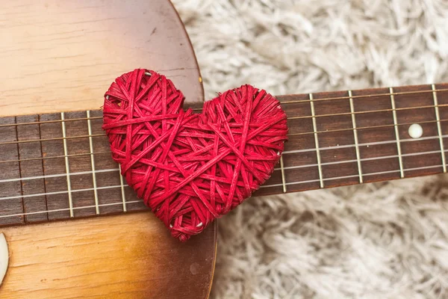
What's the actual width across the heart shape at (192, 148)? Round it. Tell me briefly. 9 centimetres wide.
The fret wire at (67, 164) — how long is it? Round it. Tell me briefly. Around 6 centimetres, longest side.
